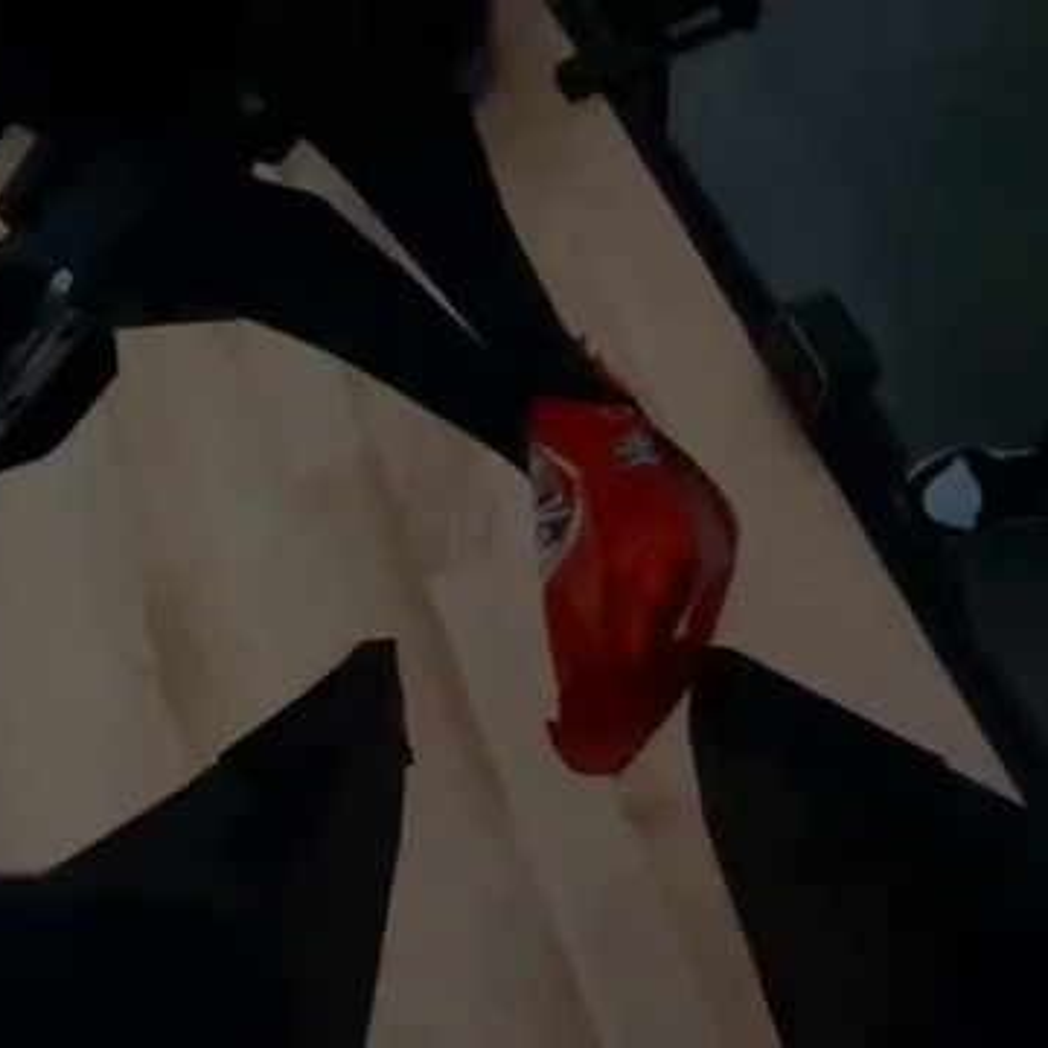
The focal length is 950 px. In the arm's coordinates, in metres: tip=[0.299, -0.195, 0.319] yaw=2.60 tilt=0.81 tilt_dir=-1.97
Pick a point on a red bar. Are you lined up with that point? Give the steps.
Red bar: pixel (621, 569)
Where the gripper would land if lowered straight down: (567, 716)
Offset right in the image ≈ 0.008 m
Offset up in the image ≈ 0.016 m
Image right, in the arm's axes = (cos(yaw), sin(yaw)) = (cos(2.60), sin(2.60)) = (-0.857, 0.516)
Image up, in the arm's axes = (-sin(yaw), cos(yaw)) = (-0.516, -0.857)
Move = offset right × image right + offset up × image up = 0.008 × (-0.857, 0.516) + 0.016 × (-0.516, -0.857) = (-0.015, -0.010) m
Target = tip + move = (0.299, -0.195) + (-0.015, -0.010) = (0.284, -0.205) m
Distance to move = √((-0.015)² + (-0.010)²) = 0.018 m
Lined up (within 0.02 m)? 0.018 < 0.02, so yes
